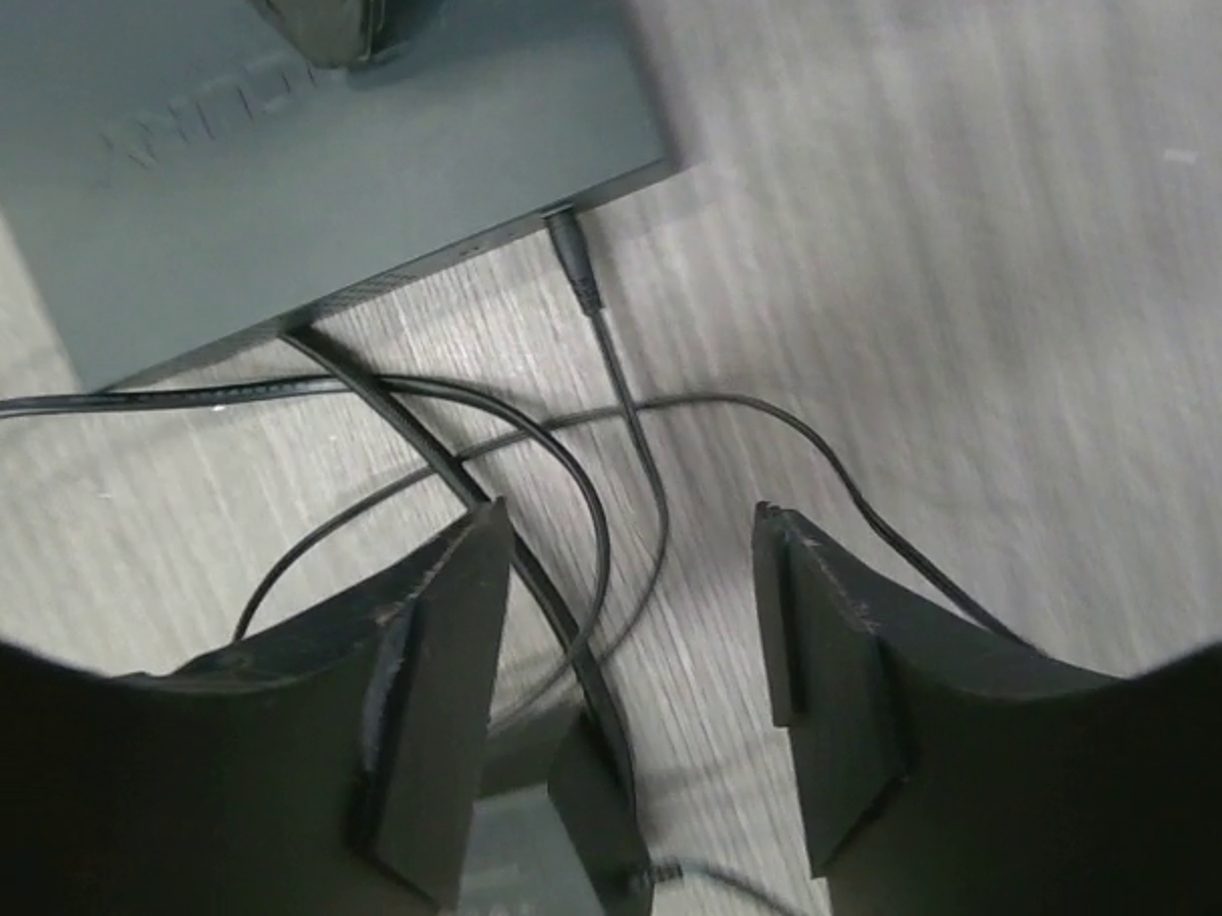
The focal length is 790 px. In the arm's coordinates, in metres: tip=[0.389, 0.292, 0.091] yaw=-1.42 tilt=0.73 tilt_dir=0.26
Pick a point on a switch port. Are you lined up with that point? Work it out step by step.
Switch port: at (562, 214)
Going straight down, the gripper lands at: (657, 471)
Offset right in the image ~ -0.023 m
Offset up in the image ~ 0.064 m
Image right, in the arm's axes = (cos(yaw), sin(yaw)) = (cos(-1.42), sin(-1.42)) = (0.150, -0.989)
Image up, in the arm's axes = (-sin(yaw), cos(yaw)) = (0.989, 0.150)
Move = offset right * image right + offset up * image up = -0.023 * (0.150, -0.989) + 0.064 * (0.989, 0.150) = (0.060, 0.032) m
Goal = tip + move = (0.389, 0.292) + (0.060, 0.032) = (0.449, 0.324) m
Length of the move = sqrt(0.060**2 + 0.032**2) = 0.068 m
Lined up (within 0.02 m)? 0.068 >= 0.02, so no
